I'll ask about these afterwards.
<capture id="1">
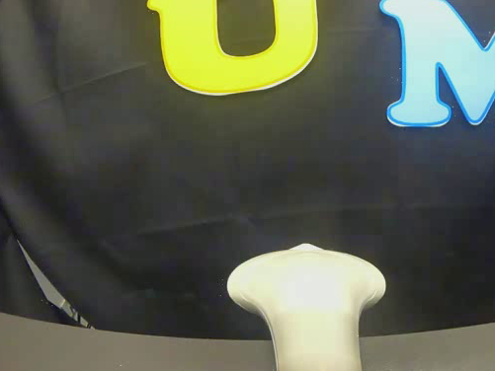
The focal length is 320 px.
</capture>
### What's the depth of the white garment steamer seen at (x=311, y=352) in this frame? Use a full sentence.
From where the picture was taken, the white garment steamer seen at (x=311, y=352) is about 11.3 cm away.

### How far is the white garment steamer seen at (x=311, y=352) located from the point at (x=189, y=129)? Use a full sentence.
The estimated distance from the point at (x=189, y=129) to the white garment steamer seen at (x=311, y=352) is 53.9 cm.

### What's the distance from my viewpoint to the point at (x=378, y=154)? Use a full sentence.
The point at (x=378, y=154) has a depth from the camera of 56.8 cm.

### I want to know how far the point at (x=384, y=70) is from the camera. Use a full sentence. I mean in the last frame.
The estimated depth of the point at (x=384, y=70) from the camera is 51.1 cm.

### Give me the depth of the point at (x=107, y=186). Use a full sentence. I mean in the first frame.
The depth at the point at (x=107, y=186) is 61.4 cm.

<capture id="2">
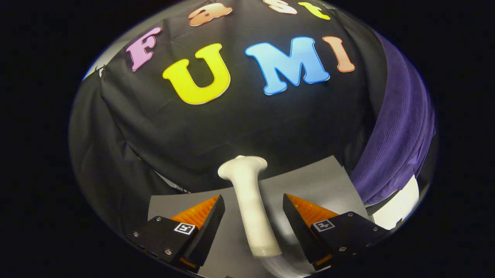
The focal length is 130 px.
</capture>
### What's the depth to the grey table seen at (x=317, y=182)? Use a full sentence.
The image puts the grey table seen at (x=317, y=182) at a depth of 19.7 cm.

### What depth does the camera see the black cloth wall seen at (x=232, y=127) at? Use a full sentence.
From the viewpoint of this photo, the black cloth wall seen at (x=232, y=127) is 66.2 cm away.

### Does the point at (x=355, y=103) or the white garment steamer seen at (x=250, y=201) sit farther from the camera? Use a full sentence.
Checking the point at (x=355, y=103) against the white garment steamer seen at (x=250, y=201), the farther from the camera turns out to be the point at (x=355, y=103).

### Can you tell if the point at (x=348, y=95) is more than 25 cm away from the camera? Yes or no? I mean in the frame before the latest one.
yes

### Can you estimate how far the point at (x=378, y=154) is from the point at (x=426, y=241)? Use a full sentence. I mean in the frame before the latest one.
As the crow flies, the point at (x=426, y=241) to the point at (x=378, y=154) is 24.8 cm.

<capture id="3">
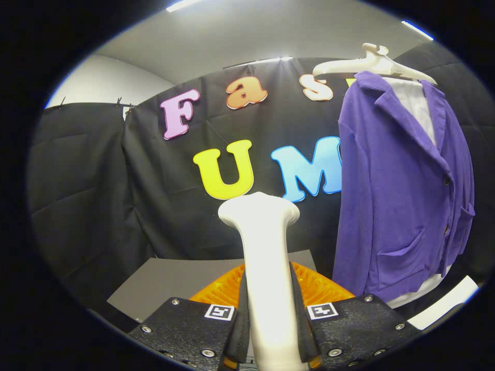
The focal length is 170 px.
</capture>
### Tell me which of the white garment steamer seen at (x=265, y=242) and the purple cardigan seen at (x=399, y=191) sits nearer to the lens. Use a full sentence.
Comparing the white garment steamer seen at (x=265, y=242) with the purple cardigan seen at (x=399, y=191), the nearer to the camera is the white garment steamer.

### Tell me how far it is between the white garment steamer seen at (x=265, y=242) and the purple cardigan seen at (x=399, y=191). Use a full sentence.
Measured in 3D, the distance from the white garment steamer seen at (x=265, y=242) to the purple cardigan seen at (x=399, y=191) is 26.0 cm.

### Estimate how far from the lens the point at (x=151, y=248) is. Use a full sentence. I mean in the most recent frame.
The point at (x=151, y=248) has a depth from the camera of 78.4 cm.

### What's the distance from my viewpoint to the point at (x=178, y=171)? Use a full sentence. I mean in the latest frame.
The point at (x=178, y=171) appears at a camera distance of 85.4 cm.

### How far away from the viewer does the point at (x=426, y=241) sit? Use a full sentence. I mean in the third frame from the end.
The z-distance from the camera to the point at (x=426, y=241) is 60.5 cm.

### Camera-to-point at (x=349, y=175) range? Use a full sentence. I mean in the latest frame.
The point at (x=349, y=175) appears at a camera distance of 26.0 cm.

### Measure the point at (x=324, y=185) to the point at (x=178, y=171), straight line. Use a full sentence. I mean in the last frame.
The point at (x=324, y=185) and the point at (x=178, y=171) sit about 76.3 cm from each other.

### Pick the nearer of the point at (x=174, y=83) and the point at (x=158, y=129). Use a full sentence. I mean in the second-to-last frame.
Depth-wise, of the point at (x=174, y=83) and the point at (x=158, y=129), the nearer is the point at (x=174, y=83).

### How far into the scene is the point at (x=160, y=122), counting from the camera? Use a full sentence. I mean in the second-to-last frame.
The point at (x=160, y=122) sits 52.6 cm from the camera.

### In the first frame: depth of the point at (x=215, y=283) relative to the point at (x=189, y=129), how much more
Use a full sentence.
The additional distance from the camera to the point at (x=215, y=283), beyond the point at (x=189, y=129), is 11.9 cm.

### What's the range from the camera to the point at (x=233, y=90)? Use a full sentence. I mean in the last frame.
The point at (x=233, y=90) has a depth from the camera of 83.6 cm.

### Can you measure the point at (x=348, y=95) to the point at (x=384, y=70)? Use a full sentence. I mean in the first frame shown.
The point at (x=348, y=95) and the point at (x=384, y=70) are 8.7 cm apart.

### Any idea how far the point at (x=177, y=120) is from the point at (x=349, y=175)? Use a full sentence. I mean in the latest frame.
The actual distance between the point at (x=177, y=120) and the point at (x=349, y=175) is close to 91.9 cm.

